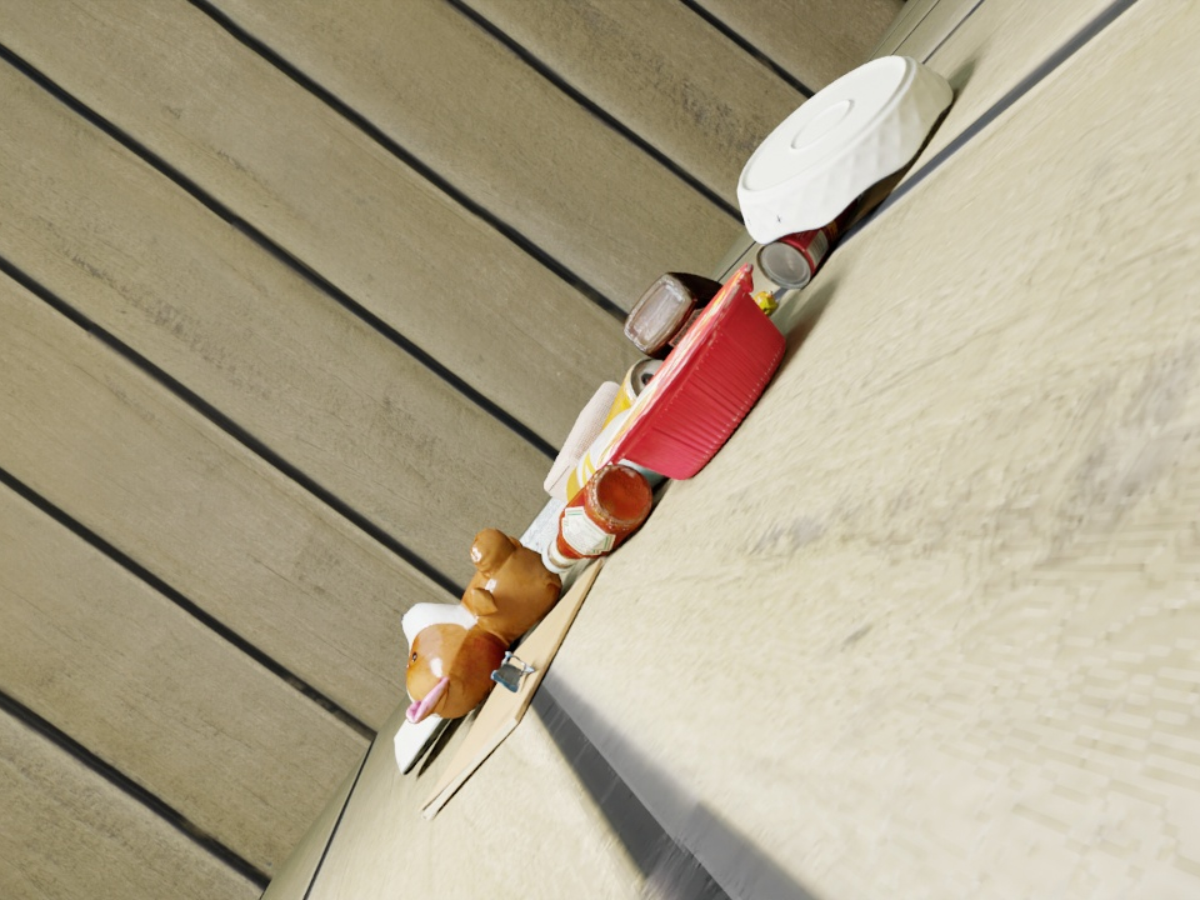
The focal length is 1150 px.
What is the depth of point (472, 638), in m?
1.051
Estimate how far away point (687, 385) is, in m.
0.836
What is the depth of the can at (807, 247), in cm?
102.7
